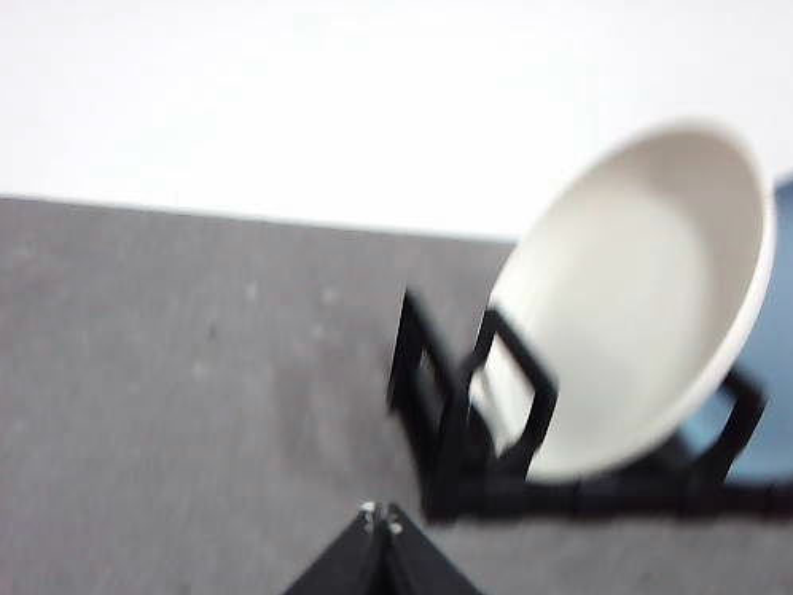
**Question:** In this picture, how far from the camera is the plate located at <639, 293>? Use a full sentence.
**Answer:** The camera sees the plate located at <639, 293> at a depth of 0.408 meters.

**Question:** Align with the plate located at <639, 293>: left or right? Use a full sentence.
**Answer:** To line up with the plate located at <639, 293>, the gripper must shift right.

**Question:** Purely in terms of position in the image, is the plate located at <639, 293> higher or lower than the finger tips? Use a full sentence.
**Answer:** In the image, the plate located at <639, 293> appears higher than the finger tips.

